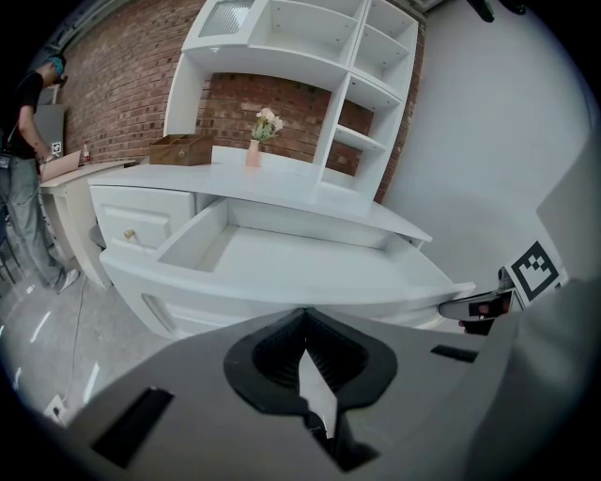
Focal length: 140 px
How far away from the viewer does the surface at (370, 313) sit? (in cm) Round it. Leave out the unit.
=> 12
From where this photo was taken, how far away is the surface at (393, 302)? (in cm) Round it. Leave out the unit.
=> 12
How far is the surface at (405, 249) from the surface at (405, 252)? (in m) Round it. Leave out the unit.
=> 0.01
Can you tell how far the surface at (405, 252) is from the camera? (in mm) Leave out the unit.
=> 387
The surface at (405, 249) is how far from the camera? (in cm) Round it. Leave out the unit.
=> 39
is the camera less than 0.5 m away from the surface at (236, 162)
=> Nope
